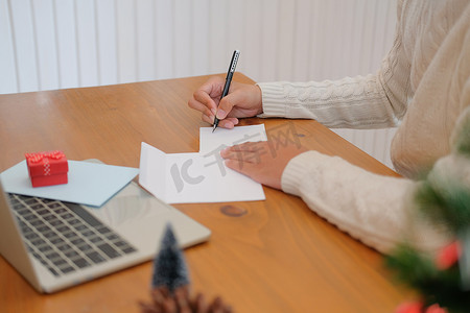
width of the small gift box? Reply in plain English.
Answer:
The real width of the small gift box is roughly 0.057 m.
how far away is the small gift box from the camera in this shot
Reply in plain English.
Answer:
The depth at the small gift box is 1.133 m.
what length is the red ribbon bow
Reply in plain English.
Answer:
The estimate for the length of the red ribbon bow is 0.053 m.
